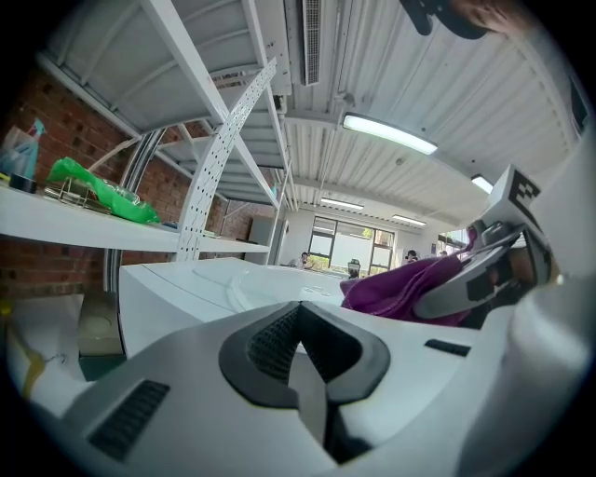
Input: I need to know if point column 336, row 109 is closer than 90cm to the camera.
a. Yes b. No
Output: b.
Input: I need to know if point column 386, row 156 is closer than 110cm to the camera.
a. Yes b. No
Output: b.
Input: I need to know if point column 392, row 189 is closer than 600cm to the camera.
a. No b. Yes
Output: b.
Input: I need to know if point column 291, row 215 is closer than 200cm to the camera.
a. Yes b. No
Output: b.
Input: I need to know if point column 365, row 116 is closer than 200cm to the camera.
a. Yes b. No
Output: a.
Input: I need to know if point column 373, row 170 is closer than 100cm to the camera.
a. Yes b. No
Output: b.
